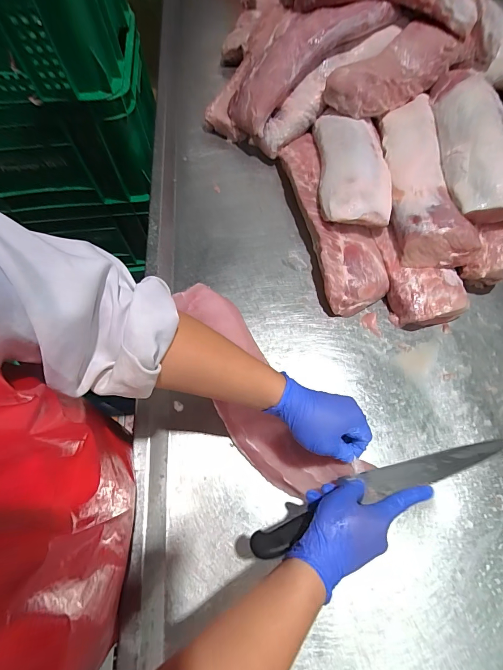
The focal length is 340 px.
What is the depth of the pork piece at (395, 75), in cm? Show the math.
Opposite edges: (334, 109), (453, 35)
Actual size ≈ 31.0 cm
Size in pixels = √((453 − 334)² + (109 − 35)²) = 140 px
Distance = focal length × actual size / size in pixels = 340 × 31.0 / 140 = 75.3 cm
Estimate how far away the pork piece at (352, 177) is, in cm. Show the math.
Opposite edges: (348, 117), (358, 224)
Actual size ≈ 21.6 cm
Size in pixels = √((358 − 348)² + (224 − 117)²) = 107 px
Distance = focal length × actual size / size in pixels = 340 × 21.6 / 107 = 68.6 cm
